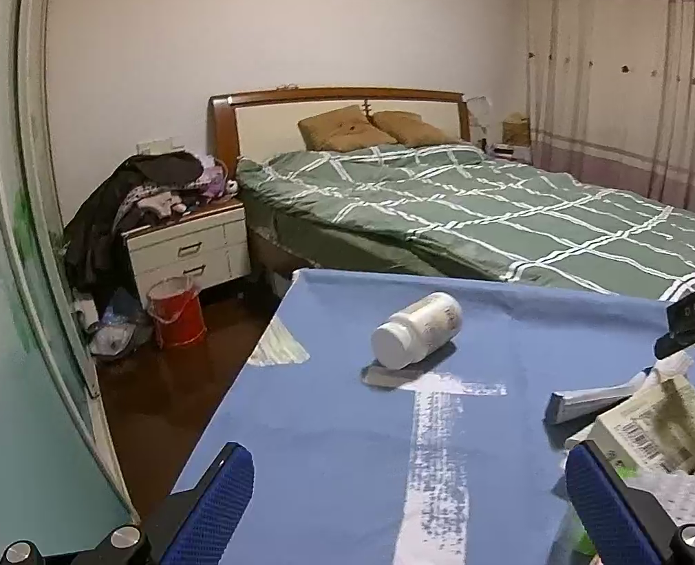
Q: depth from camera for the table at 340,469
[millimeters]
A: 265 mm.
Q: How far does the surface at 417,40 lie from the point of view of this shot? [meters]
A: 2.627 m.
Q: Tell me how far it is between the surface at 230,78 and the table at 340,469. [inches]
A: 91.0 in.
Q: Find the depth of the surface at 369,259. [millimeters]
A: 1309 mm.
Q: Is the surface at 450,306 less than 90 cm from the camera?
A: Yep.
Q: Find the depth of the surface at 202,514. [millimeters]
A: 80 mm.
